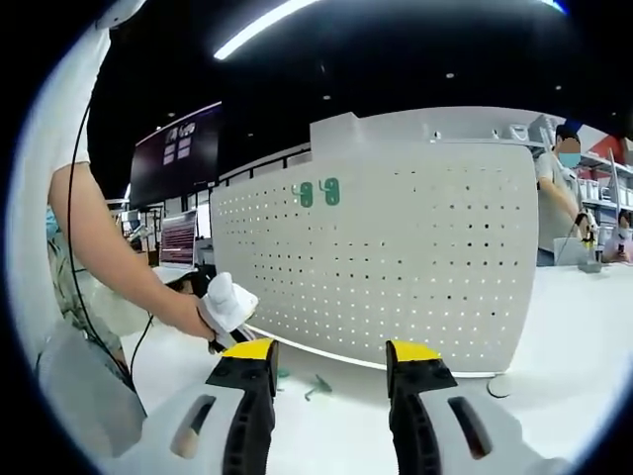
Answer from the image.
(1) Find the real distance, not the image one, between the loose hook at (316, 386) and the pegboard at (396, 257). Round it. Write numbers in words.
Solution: twenty-five centimetres
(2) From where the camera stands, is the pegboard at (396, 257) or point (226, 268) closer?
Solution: the pegboard at (396, 257)
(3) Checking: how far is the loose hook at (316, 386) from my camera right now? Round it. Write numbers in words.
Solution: twenty-nine centimetres
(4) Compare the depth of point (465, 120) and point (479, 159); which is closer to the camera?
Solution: point (479, 159)
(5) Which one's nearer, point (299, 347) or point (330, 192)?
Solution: point (330, 192)
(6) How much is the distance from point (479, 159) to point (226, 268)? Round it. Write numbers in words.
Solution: fifty-nine centimetres
